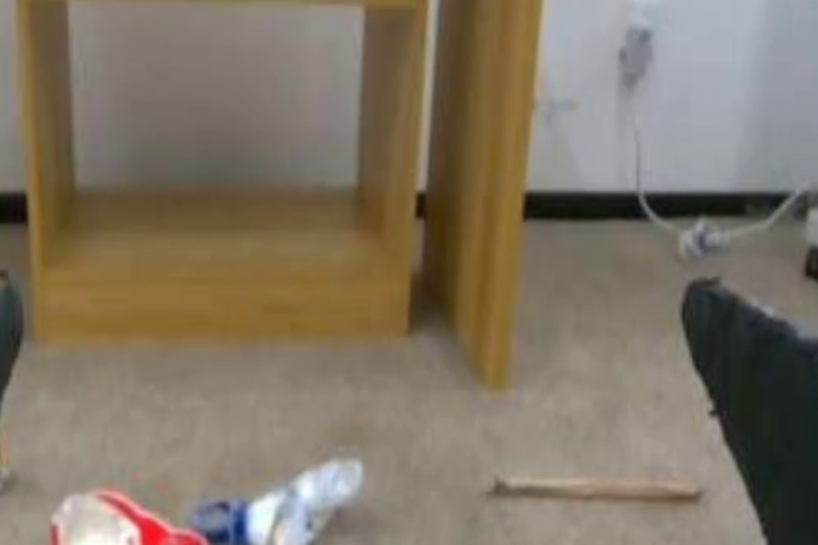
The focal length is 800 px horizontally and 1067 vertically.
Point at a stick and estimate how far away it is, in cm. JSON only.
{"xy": [510, 487], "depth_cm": 96.1}
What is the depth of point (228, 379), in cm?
115.8
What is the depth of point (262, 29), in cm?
161.4
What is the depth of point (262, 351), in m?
1.228
